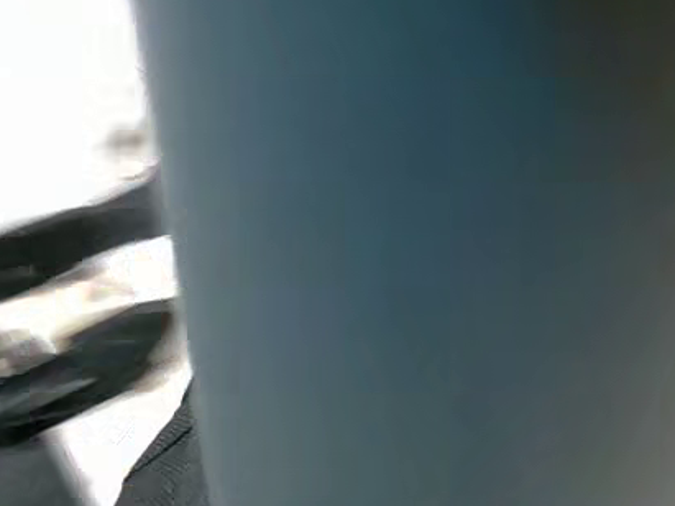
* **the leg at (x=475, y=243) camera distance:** 4.6 cm.
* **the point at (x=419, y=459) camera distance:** 5.5 cm.
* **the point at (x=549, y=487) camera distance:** 5.5 cm.
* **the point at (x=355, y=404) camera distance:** 5.3 cm.
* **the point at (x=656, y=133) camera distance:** 4.4 cm.
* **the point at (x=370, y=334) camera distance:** 5.0 cm.
